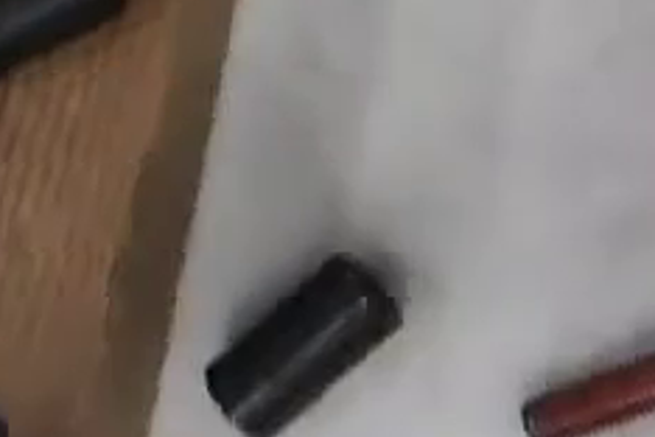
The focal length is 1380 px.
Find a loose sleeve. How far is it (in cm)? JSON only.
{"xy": [303, 343], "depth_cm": 24.5}
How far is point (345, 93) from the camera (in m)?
0.263
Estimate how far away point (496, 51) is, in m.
0.258
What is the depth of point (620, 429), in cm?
24.6
